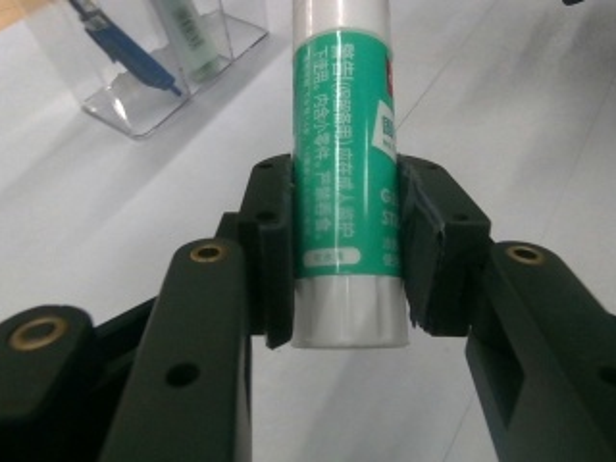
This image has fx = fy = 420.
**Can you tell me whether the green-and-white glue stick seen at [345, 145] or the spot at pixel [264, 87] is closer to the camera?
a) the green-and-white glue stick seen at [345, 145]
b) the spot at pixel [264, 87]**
a

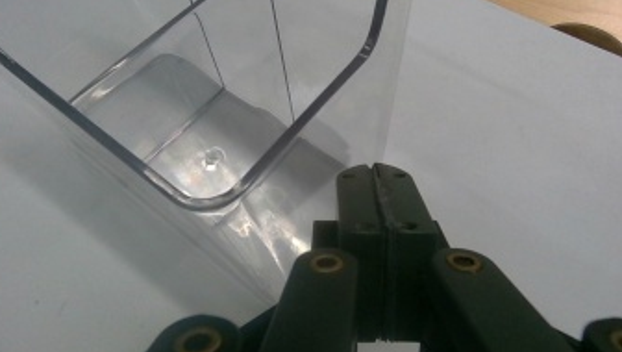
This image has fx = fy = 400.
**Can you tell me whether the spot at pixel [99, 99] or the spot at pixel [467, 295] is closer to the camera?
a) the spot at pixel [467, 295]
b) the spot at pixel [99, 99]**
a

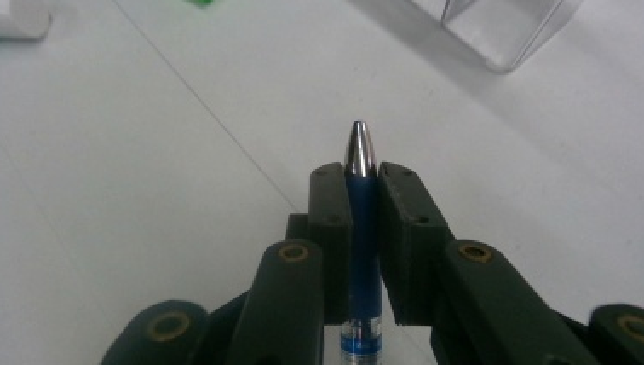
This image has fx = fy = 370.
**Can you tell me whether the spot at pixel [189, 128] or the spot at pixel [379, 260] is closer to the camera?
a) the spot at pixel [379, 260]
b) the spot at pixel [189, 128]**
a

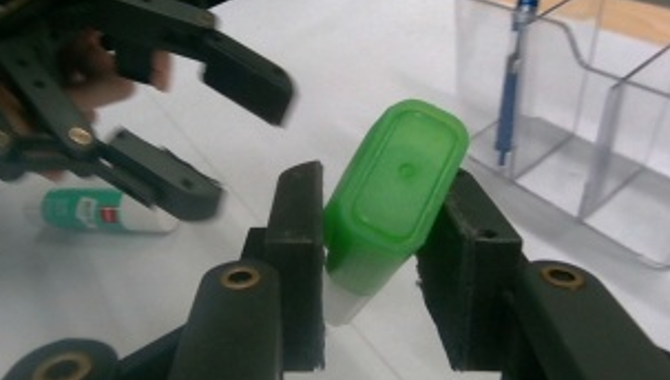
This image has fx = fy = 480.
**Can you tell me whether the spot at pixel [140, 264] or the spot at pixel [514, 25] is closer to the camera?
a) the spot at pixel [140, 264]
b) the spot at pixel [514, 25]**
b

